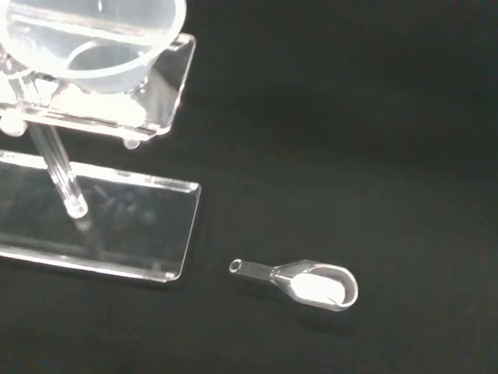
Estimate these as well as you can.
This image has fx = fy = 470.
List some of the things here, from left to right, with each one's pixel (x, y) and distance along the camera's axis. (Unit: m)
- clear glass tube: [46, 139]; 0.327 m
- clear acrylic stand: [55, 211]; 0.417 m
- clear plastic funnel: [101, 46]; 0.269 m
- clear glass scoop: [332, 287]; 0.397 m

